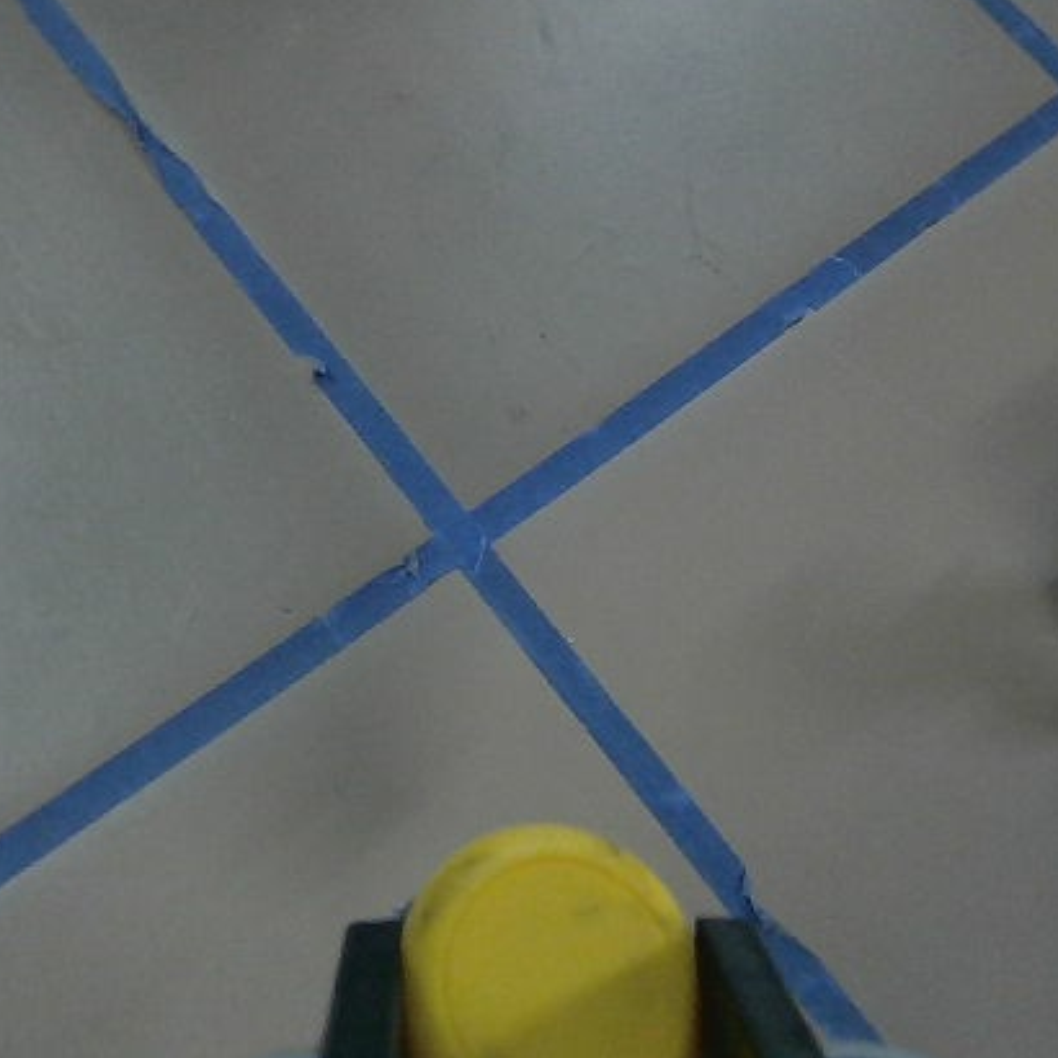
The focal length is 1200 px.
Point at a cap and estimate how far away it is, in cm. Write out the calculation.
Position in the image: (553, 1018)
Edge pixels: (403, 1001), (698, 1001)
Apparent size = 698 − 403 = 295 px
Real size ≈ 3.6 cm
Distance from the camera = focal length × real size ÷ apparent size = 1200 × 3.6 ÷ 295 = 14.6 cm
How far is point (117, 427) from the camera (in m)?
0.301
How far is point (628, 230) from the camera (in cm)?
33.0
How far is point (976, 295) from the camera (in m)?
0.333
